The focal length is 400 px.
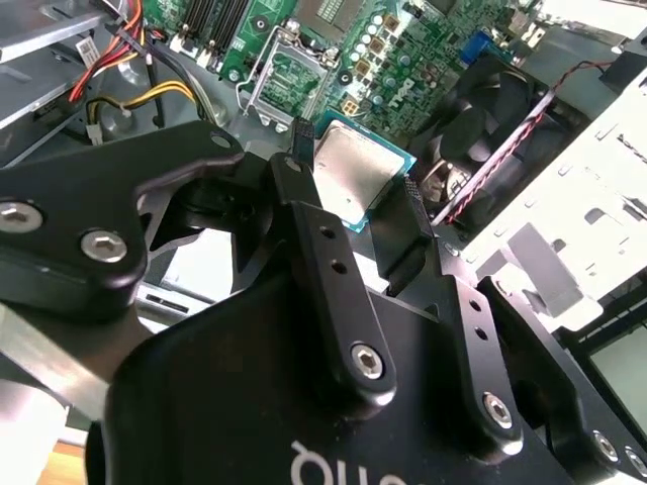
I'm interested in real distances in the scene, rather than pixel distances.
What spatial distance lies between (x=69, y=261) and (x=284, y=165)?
0.212ft

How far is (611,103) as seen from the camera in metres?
0.181

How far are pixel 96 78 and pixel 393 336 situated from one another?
0.334 metres

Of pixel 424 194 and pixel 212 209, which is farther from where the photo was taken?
pixel 424 194

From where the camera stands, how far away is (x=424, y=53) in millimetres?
310

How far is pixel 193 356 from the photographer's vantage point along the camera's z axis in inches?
2.43

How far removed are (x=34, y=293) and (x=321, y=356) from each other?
4.6cm

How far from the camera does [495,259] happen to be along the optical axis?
423mm

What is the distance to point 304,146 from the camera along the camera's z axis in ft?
0.430

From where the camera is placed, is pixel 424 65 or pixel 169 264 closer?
pixel 169 264

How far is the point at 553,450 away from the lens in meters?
0.092

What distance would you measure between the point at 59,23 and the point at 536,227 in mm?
406

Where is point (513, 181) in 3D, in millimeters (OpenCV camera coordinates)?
(103, -32, 214)

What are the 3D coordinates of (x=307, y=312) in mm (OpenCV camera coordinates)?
(-3, 14, 76)

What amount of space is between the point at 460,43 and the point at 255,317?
31.0 centimetres

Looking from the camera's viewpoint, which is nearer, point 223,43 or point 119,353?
point 119,353

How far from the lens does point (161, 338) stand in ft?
0.209

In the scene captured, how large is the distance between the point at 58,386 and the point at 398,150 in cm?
12.3

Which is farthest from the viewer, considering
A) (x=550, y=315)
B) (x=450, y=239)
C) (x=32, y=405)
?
(x=32, y=405)

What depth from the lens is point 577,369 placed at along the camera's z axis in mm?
107

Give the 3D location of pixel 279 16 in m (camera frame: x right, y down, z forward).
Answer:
(-0.031, -0.164, 0.291)

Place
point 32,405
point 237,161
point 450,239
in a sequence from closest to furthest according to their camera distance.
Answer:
point 237,161, point 450,239, point 32,405

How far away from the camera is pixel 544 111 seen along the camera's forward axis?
0.646 feet
